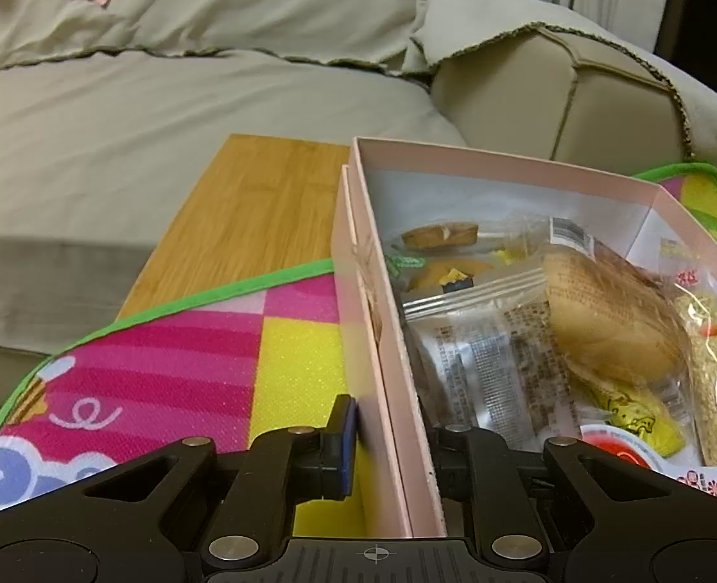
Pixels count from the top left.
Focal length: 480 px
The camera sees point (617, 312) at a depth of 6 in.
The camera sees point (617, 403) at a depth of 7 in.
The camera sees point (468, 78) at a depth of 24 in.
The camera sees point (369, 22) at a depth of 32 in.
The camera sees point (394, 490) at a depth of 4 in.
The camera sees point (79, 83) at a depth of 25 in.
